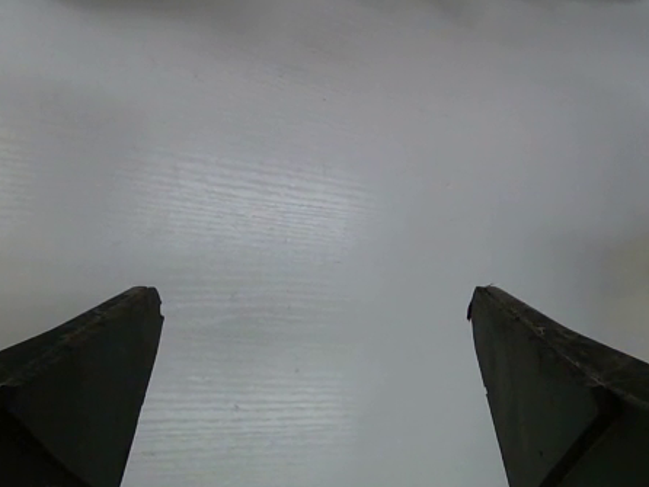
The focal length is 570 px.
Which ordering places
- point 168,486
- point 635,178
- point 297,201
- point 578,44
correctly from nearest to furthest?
point 168,486, point 297,201, point 578,44, point 635,178

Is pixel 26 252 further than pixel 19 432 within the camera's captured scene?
Yes

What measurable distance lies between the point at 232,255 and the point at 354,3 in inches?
6.32

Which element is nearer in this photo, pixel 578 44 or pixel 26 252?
pixel 26 252

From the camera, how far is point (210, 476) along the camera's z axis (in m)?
0.282

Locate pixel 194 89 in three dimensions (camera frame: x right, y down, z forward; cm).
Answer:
(-6.3, -7.5, 27.5)

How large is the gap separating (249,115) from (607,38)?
0.328 meters

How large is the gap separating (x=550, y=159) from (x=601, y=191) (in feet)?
0.220

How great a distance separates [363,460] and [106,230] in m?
0.193

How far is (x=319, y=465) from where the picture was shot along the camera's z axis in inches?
12.40

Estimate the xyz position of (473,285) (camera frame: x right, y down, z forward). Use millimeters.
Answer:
(99, 28, 374)

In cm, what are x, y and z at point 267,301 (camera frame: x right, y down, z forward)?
(-3.0, 3.0, 29.7)

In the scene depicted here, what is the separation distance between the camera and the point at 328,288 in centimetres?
31.6

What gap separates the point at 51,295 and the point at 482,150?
0.272 m

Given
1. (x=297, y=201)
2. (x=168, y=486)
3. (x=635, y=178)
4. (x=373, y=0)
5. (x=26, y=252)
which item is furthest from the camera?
(x=635, y=178)

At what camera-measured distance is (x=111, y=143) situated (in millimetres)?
256

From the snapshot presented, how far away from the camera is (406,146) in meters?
0.343

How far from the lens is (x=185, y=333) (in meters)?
0.275

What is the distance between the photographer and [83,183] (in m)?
0.250

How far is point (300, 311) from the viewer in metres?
0.307

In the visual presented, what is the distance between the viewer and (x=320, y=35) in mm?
311

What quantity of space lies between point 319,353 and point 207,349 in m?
0.064

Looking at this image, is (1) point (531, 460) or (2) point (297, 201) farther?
(2) point (297, 201)
